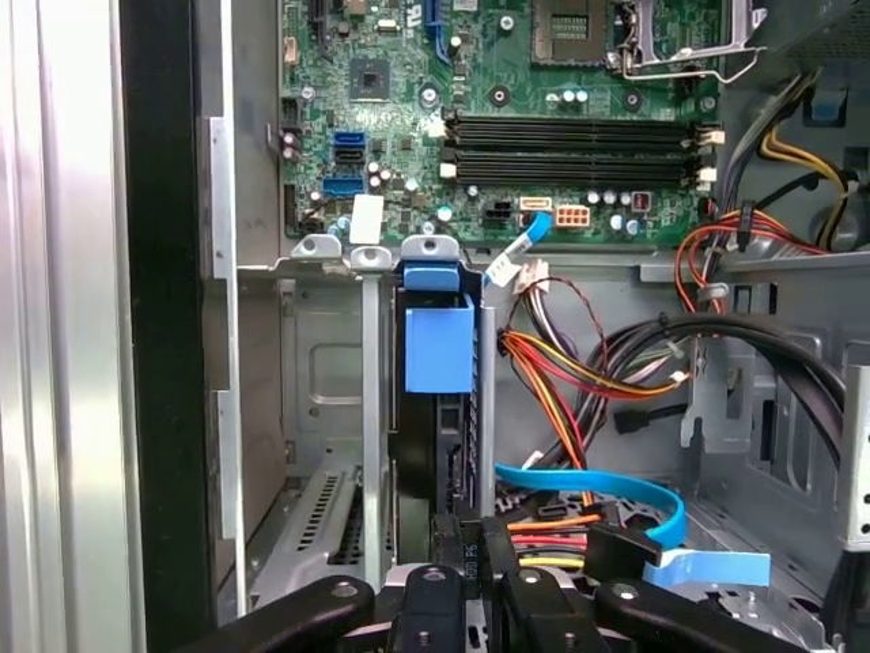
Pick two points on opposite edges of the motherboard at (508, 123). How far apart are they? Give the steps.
Actual span ≈ 23.5 cm
Edge pixels: (282, 123), (714, 123)
Span in the image = 714 − 282 = 432 px
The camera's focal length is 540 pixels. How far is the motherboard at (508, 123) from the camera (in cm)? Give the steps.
Distance from the camera = focal length × actual span / span in the image = 540 × 23.5 / 432 = 29.4 cm
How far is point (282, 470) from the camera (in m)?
0.301
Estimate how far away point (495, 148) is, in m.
0.297
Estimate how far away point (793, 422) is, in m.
0.309
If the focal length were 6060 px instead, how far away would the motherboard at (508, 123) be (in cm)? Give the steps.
Distance from the camera = focal length × actual span / span in the image = 6060 × 23.5 / 432 = 329.7 cm
